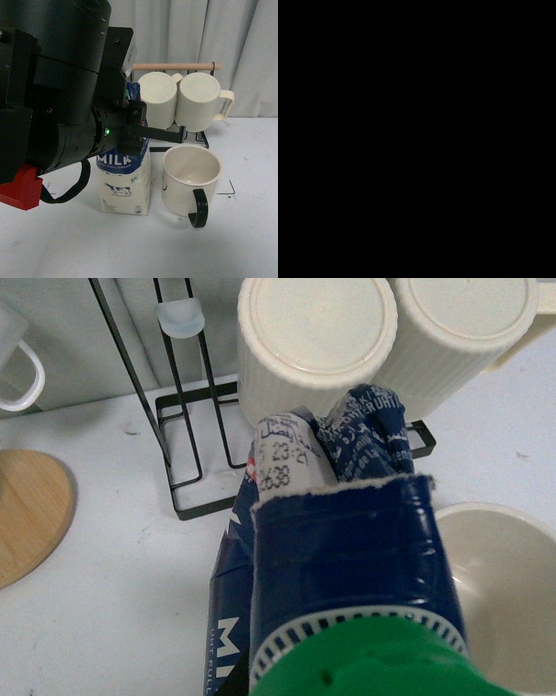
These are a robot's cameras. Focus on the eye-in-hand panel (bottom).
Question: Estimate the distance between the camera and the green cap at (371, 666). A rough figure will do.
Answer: 0.05 m

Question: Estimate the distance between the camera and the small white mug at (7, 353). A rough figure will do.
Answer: 0.20 m

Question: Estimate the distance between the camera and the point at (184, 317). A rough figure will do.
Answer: 0.16 m

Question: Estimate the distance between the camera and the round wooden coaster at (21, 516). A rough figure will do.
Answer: 0.27 m

